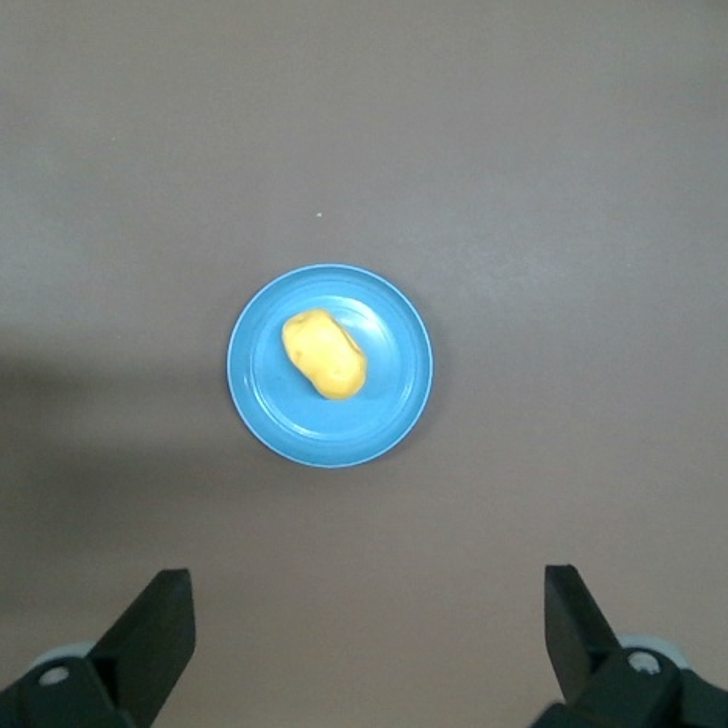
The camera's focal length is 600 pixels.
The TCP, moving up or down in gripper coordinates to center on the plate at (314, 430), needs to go 6.0 centimetres down.
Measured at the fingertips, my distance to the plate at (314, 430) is 43.7 centimetres.
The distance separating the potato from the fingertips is 39.1 centimetres.
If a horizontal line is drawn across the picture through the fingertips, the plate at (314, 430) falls above it.
